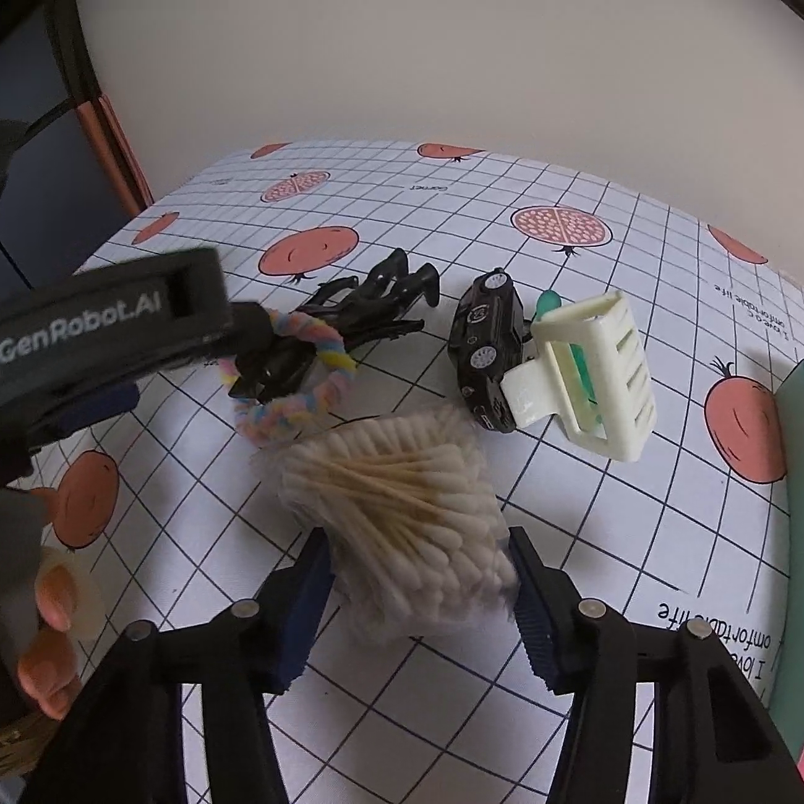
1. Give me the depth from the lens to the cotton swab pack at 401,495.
4.4 in
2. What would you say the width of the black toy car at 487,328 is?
1.1 in
